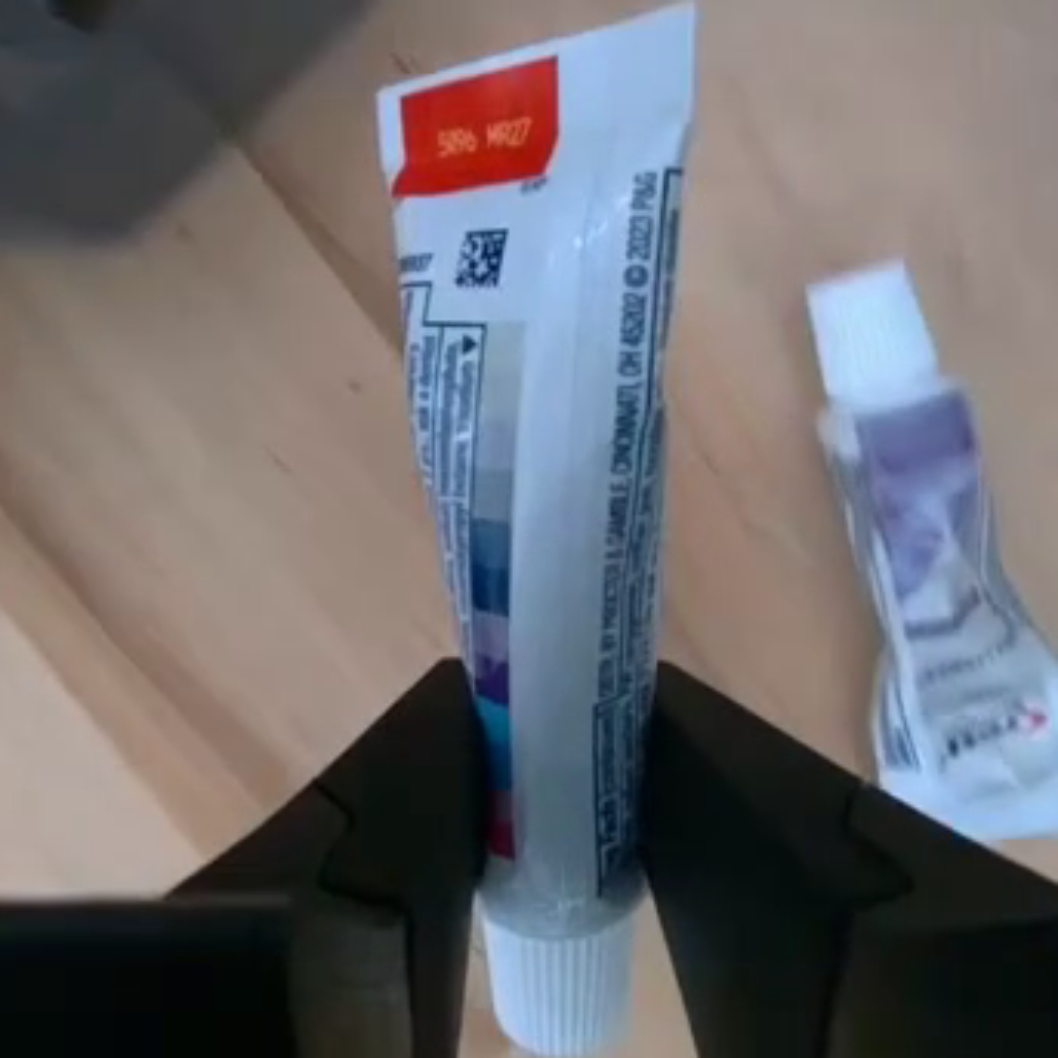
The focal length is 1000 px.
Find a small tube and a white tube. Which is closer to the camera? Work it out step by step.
Small tube: at (985, 729), depth ≈ 16.2 cm
White tube: at (532, 140), depth ≈ 8.2 cm
Depths: 8.2 < 16.2
Answer: white tube
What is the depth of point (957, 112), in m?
0.162
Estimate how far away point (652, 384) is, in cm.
7.9
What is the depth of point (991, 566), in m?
0.162
